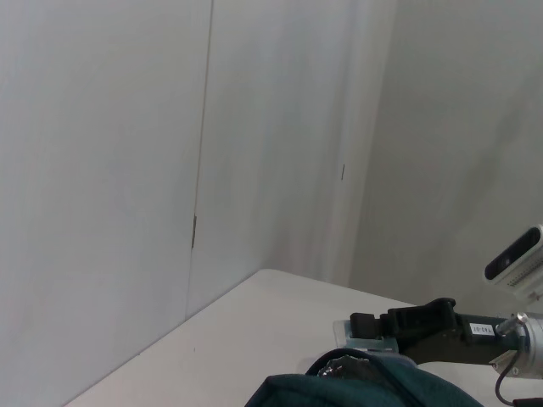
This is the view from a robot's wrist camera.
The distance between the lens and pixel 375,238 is 1.6m.
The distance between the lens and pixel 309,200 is 1.1m.
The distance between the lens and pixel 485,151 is 1.5m.
